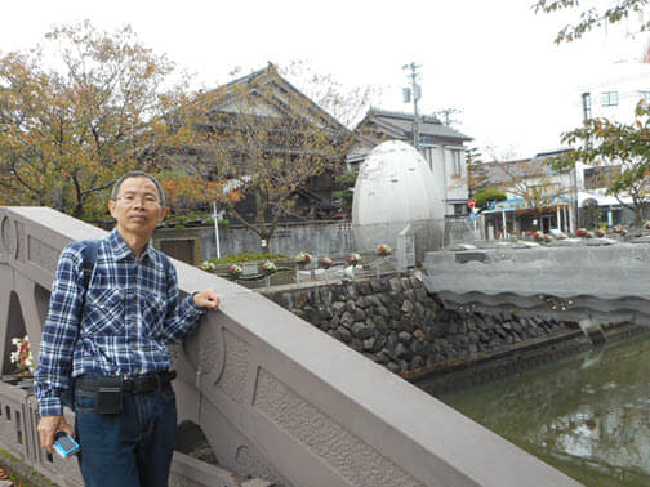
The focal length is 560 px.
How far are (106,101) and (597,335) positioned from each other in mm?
15527

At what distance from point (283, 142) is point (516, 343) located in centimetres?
1008

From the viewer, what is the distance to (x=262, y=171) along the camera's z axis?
58.9ft

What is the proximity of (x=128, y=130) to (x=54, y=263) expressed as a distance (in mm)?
11240

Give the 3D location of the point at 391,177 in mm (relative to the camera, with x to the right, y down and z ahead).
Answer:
(2016, -2005, 17156)

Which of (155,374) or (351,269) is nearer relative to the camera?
(155,374)

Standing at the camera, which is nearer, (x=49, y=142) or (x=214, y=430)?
(x=214, y=430)

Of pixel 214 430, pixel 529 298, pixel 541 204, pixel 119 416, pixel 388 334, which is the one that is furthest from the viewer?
pixel 541 204

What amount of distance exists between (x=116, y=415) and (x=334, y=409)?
0.89 m

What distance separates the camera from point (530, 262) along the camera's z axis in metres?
10.6

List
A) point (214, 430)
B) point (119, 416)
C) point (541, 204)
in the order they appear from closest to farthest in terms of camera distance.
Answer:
point (119, 416), point (214, 430), point (541, 204)

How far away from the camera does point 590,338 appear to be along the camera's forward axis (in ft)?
55.9

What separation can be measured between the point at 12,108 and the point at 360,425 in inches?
532

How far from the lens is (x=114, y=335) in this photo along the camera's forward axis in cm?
237

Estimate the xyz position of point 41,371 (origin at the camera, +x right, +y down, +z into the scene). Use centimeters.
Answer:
(-117, 53, 232)

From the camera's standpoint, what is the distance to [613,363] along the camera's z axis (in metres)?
14.8

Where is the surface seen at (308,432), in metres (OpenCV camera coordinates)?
(-0.07, 0.81, 2.38)

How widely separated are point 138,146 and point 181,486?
1263cm

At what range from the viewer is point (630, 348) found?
54.5 ft

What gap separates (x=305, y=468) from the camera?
7.82ft

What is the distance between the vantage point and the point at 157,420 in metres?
2.42

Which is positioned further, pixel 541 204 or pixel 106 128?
pixel 541 204

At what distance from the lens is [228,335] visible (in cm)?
266
